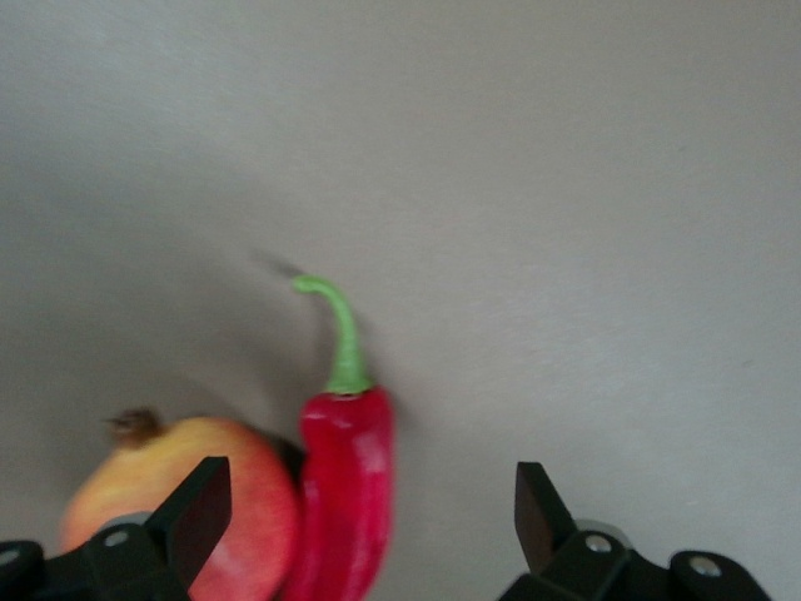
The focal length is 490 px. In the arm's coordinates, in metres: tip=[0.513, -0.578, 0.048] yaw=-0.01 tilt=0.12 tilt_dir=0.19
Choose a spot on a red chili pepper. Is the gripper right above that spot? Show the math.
Red chili pepper: pixel (343, 488)
Spot straight below the gripper: (372, 473)
Offset right in the picture ≈ -0.011 m
Offset up in the picture ≈ -0.004 m
Picture right, in the arm's axes = (cos(yaw), sin(yaw)) = (cos(-0.01), sin(-0.01)) = (1.000, -0.010)
Picture up, in the arm's axes = (-sin(yaw), cos(yaw)) = (0.010, 1.000)
Move = offset right · picture right + offset up · picture up = -0.011 · (1.000, -0.010) + (-0.004) · (0.010, 1.000) = (-0.011, -0.004) m
New position = tip + move = (0.513, -0.578) + (-0.011, -0.004) = (0.502, -0.582) m
Distance to move = √((-0.011)² + (-0.004)²) = 0.012 m
Lined up (within 0.02 m)? 0.012 < 0.02, so yes
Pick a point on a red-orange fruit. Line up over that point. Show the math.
Red-orange fruit: pixel (255, 516)
Spot straight below the gripper: (372, 473)
Offset right in the picture ≈ -0.039 m
Offset up in the picture ≈ -0.005 m
Picture right, in the arm's axes = (cos(yaw), sin(yaw)) = (cos(-0.01), sin(-0.01)) = (1.000, -0.010)
Picture up, in the arm's axes = (-sin(yaw), cos(yaw)) = (0.010, 1.000)
Move = offset right · picture right + offset up · picture up = -0.039 · (1.000, -0.010) + (-0.005) · (0.010, 1.000) = (-0.039, -0.005) m
New position = tip + move = (0.513, -0.578) + (-0.039, -0.005) = (0.474, -0.583) m
Distance to move = √((-0.039)² + (-0.005)²) = 0.039 m
Lined up already (within 0.02 m)? 0.039 ≥ 0.02, so no
